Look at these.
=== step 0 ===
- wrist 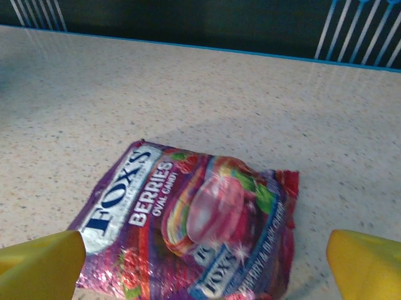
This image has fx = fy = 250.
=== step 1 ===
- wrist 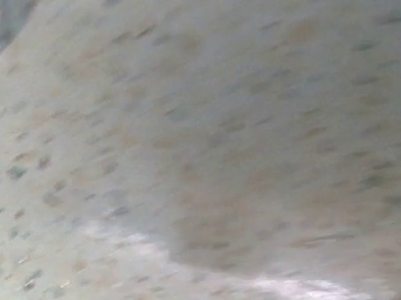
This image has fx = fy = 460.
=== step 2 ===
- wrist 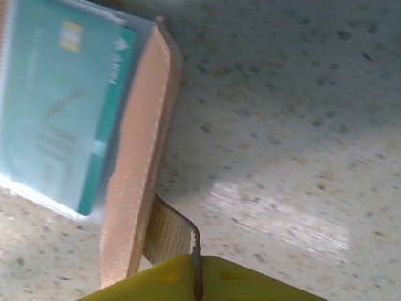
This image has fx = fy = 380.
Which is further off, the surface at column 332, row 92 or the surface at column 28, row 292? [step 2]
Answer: The surface at column 28, row 292
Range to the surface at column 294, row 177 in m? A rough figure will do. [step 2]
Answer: About 0.16 m
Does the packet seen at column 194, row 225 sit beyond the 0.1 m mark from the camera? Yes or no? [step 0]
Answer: Yes
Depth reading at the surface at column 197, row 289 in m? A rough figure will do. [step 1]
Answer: About 0.12 m
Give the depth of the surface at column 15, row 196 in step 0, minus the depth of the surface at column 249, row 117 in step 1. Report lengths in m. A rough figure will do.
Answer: 0.11 m
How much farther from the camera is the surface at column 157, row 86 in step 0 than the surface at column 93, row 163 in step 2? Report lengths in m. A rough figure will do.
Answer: 0.17 m
